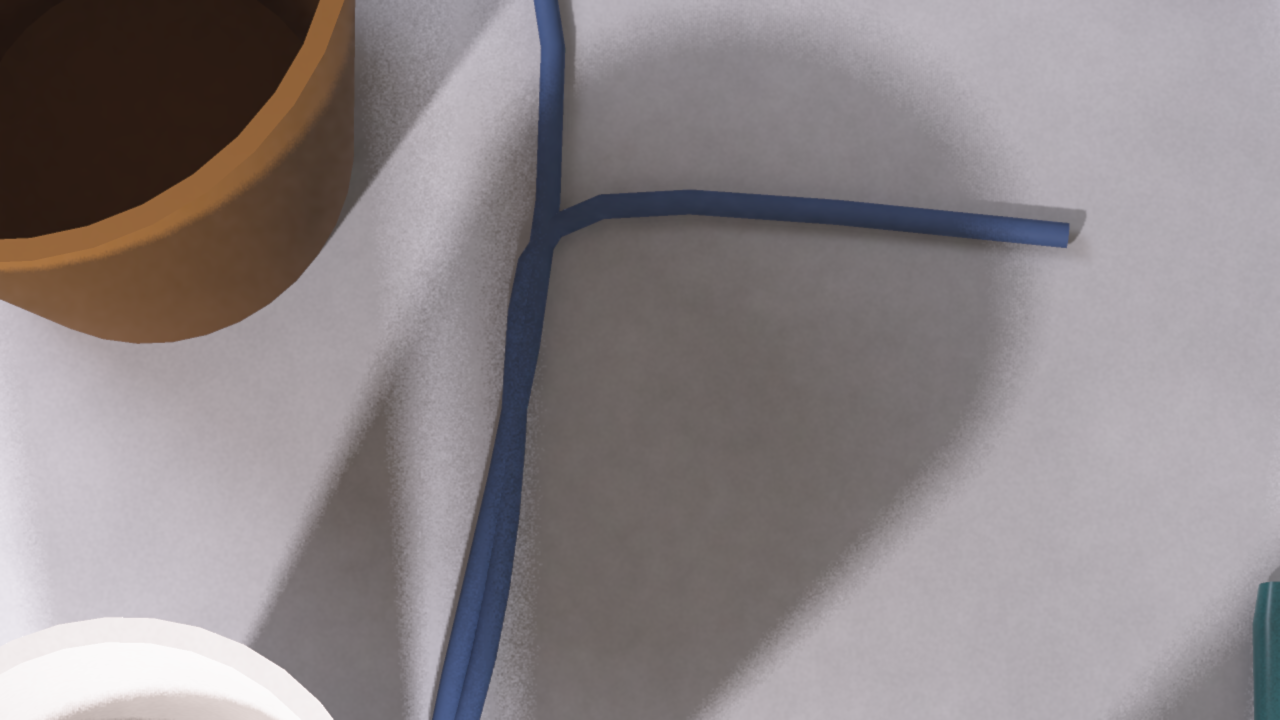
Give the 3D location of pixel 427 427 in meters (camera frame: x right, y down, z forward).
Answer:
(-0.033, 0.011, 0.477)

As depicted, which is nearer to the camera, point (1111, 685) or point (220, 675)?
point (220, 675)

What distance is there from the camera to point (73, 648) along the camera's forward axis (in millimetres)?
362

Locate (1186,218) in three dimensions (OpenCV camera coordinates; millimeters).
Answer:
(86, -22, 479)

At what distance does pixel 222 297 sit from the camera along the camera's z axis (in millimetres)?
456

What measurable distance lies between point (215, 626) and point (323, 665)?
18 mm

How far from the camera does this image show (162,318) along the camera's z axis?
0.46 meters

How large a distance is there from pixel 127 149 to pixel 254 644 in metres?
0.08

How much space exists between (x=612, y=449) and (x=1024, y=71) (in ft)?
0.29

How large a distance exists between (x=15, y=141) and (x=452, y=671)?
0.364 ft

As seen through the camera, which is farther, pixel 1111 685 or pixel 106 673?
pixel 1111 685

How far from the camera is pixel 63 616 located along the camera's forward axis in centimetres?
47.2

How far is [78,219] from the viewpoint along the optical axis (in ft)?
1.58

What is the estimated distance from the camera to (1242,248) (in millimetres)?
477

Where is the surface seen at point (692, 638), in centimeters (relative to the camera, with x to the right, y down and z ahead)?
(0.8, 4.3, 46.7)

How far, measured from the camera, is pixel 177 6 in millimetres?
491

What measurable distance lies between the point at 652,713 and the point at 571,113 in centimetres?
9.7

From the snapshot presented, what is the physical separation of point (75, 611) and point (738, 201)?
0.397 feet

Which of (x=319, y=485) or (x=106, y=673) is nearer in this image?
(x=106, y=673)

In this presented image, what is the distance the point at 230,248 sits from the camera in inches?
16.79

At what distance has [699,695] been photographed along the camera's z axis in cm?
46.4
